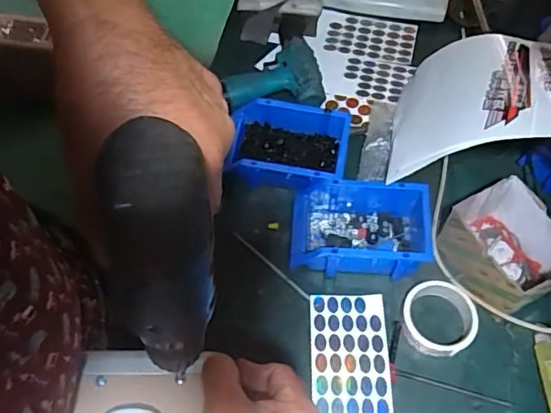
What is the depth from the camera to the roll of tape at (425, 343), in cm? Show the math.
Edges: (439, 280), (439, 357)
Actual span across the view ≈ 9.9 cm
Span in pixels = 357 − 280 = 77 px
Focal length ≈ 530 px
Depth = focal length × actual span / span in pixels = 530 × 9.9 / 77 = 68.1 cm
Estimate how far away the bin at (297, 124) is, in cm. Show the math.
Edges: (233, 137), (346, 156)
Actual span across the view ≈ 17.0 cm
Span in pixels = √((346 − 233)² + (156 − 137)²) = 115 px
Depth = focal length × actual span / span in pixels = 530 × 17.0 / 115 = 78.3 cm
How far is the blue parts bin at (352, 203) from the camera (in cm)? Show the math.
Edges: (291, 231), (431, 230)
Actual span across the view ≈ 19.2 cm
Span in pixels = √((431 − 291)² + (231 − 230)²) = 140 px
Depth = focal length × actual span / span in pixels = 530 × 19.2 / 140 = 72.7 cm
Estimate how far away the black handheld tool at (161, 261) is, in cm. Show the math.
Edges: (143, 117), (174, 373)
Actual span across the view ≈ 13.5 cm
Span in pixels = √((174 − 143)² + (373 − 117)²) = 258 px
Depth = focal length × actual span / span in pixels = 530 × 13.5 / 258 = 27.7 cm
